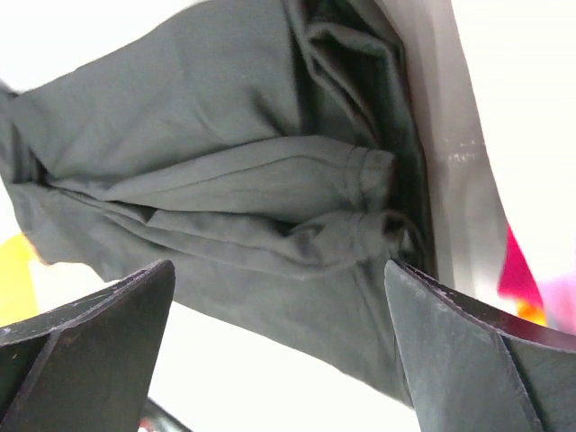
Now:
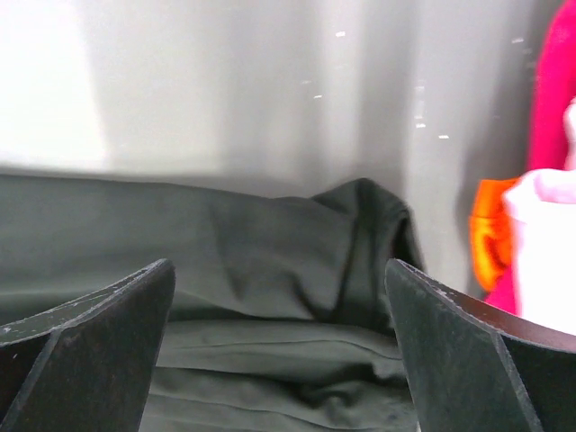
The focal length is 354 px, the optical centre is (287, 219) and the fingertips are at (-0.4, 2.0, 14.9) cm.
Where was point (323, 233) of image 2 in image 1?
[268, 28]
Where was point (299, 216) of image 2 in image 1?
[243, 15]
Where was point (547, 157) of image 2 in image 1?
out of view
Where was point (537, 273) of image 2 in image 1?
out of view
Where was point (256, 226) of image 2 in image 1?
[211, 40]
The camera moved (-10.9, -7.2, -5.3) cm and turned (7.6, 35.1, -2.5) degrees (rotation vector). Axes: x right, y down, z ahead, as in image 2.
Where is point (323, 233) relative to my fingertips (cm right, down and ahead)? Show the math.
Same point in image 1: (268, 28)
Lens distortion: small
Corrected for the turn = (268, 28) rotated by (-7.6, -35.1, 2.5) degrees = (30, 42)
Parallax in x = 30 - 323 = -293 px
Pixels from centre = 30 - 287 = -257 px
Depth = (focal length · move right - pixels from centre · move ahead) / parallax = (354 · (-10.9) - (-257) · (-5.3)) / (-293) = (-3858.6 - 1362.1) / (-293) = -5220.7 / (-293) = 17.8 cm
Right of the camera = (x - centre x) · depth / focal length = (323 - 287) · 17.8 / 354 = 1.8 cm
Down from the camera = (y - centre y) · depth / focal length = (233 - 219) · 17.8 / 354 = 0.7 cm
From the fingertips = (right, down, depth) - fingertips = (1.8, 0.7, 17.8) - (-0.4, 2.0, 14.9) = (2.2, -1.3, 2.9) cm
Between the fingers? no
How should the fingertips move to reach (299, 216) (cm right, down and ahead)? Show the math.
Same point in image 1: (243, 15)
Lens distortion: small
Corrected for the turn = (243, 15) rotated by (-7.6, -35.1, 2.5) degrees = (-6, 16)
Parallax in x = -6 - 299 = -305 px
Pixels from centre = -6 - 287 = -293 px
Depth = (focal length · move right - pixels from centre · move ahead) / parallax = (354 · (-10.9) - (-293) · (-5.3)) / (-305) = (-3858.6 - 1552.9) / (-305) = -5411.5 / (-305) = 17.7 cm
Right of the camera = (x - centre x) · depth / focal length = (299 - 287) · 17.7 / 354 = 0.6 cm
Down from the camera = (y - centre y) · depth / focal length = (216 - 219) · 17.7 / 354 = -0.1 cm
From the fingertips = (right, down, depth) - fingertips = (0.6, -0.1, 17.7) - (-0.4, 2.0, 14.9) = (1.0, -2.1, 2.8) cm
Between the fingers? no
